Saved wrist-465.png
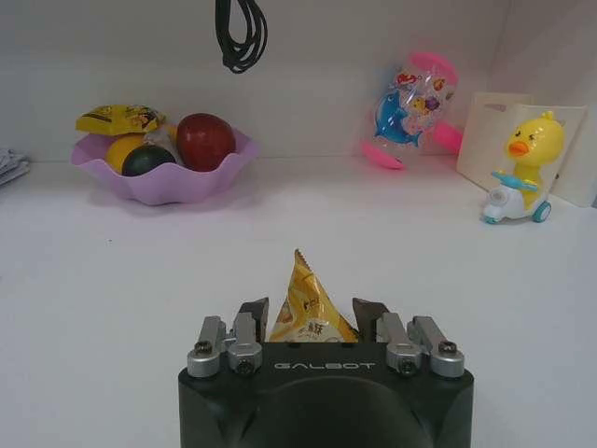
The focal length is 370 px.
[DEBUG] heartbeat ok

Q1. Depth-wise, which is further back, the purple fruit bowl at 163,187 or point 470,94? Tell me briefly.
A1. That's point 470,94.

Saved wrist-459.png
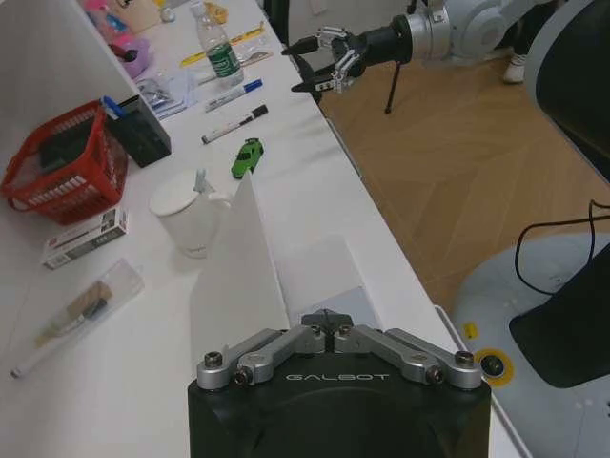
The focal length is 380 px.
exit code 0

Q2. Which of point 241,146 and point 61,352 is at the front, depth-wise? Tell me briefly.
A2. Point 61,352, it seems.

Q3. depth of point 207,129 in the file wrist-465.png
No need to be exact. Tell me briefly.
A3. About 0.45m.

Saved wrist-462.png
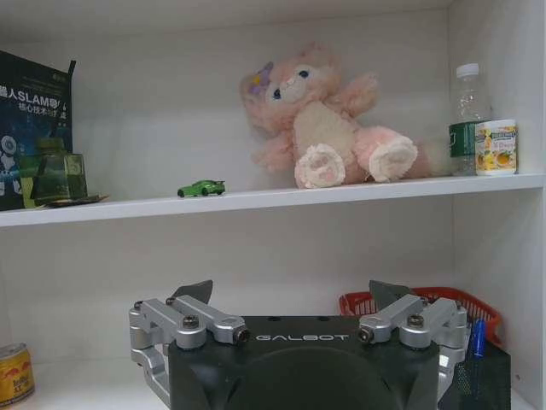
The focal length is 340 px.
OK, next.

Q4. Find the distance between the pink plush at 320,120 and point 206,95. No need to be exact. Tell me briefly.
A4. Roughly 0.25m in a straight line.

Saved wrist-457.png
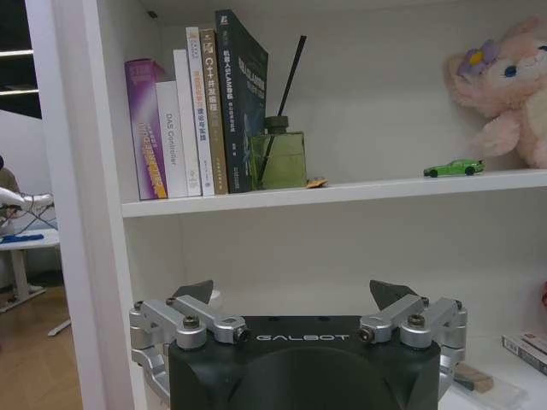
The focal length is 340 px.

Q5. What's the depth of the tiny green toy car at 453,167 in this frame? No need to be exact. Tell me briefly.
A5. 0.50m from the camera.

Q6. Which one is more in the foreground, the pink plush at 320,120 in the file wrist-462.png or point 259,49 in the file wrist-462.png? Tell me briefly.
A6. It's the pink plush at 320,120 in the file wrist-462.png.

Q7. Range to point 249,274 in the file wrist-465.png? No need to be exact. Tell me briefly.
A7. About 0.31m from the camera.

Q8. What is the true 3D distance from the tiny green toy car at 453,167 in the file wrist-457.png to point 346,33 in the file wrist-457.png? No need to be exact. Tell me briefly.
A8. About 0.34m.

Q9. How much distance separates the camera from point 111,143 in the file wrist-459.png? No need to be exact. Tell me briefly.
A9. Around 0.74m.

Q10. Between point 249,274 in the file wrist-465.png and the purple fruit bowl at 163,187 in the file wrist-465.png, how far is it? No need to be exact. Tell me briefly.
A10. That's roughly 0.15m.

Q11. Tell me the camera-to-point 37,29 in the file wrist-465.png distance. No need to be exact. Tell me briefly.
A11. 0.46m or so.

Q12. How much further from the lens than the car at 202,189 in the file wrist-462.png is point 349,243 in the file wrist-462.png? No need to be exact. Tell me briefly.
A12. About 0.19m.

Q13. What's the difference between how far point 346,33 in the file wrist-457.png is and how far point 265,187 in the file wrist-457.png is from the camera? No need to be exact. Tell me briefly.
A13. Roughly 0.09m.

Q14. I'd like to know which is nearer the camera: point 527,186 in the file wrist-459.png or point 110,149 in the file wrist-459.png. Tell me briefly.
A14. Closer: point 110,149 in the file wrist-459.png

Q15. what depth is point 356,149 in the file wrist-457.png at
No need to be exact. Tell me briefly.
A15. 0.66m or so.

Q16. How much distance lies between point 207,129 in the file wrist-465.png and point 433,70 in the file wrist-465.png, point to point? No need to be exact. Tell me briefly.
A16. Roughly 0.32m.

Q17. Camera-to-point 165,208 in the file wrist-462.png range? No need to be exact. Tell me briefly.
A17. It's roughly 0.46m from the lens.

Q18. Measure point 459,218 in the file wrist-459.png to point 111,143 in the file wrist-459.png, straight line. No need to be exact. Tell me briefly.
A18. Roughly 1.15m in a straight line.

